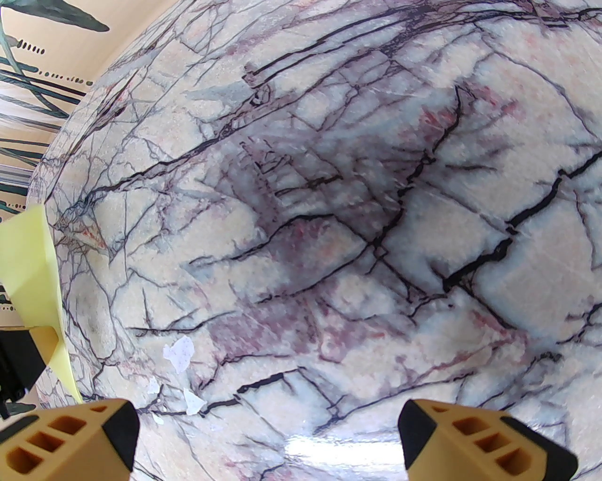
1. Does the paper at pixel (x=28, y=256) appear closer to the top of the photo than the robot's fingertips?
yes
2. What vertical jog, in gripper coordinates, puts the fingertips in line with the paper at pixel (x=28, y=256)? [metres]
down 0.026 metres
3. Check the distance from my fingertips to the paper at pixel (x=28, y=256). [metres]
0.260 metres
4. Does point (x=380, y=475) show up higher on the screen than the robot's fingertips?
no
